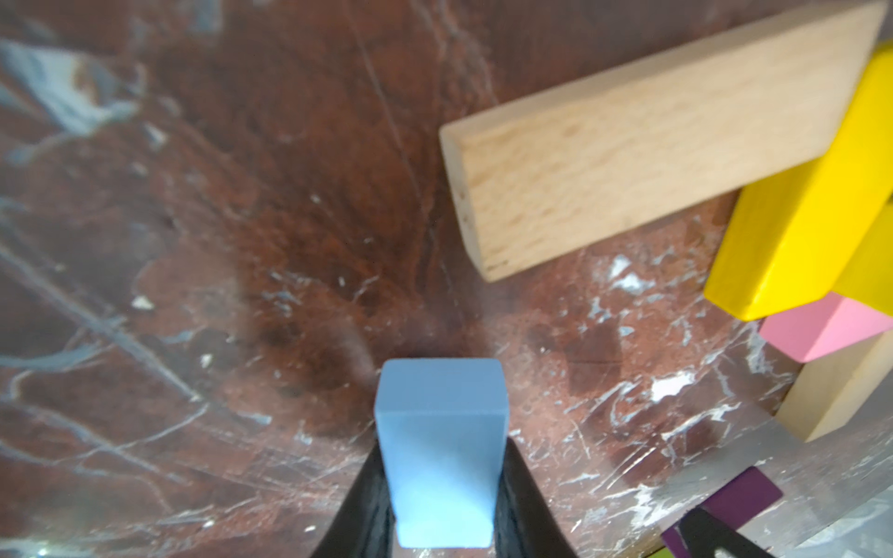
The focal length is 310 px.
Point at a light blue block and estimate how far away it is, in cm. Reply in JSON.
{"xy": [442, 400], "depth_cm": 6.9}
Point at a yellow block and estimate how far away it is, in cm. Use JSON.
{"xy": [804, 214], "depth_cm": 7.2}
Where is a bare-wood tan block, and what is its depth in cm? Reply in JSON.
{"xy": [606, 152], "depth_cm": 5.1}
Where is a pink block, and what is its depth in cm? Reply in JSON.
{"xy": [810, 330], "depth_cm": 10.3}
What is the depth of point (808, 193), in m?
0.069
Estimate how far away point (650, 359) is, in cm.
11.0
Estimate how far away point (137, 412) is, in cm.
6.9
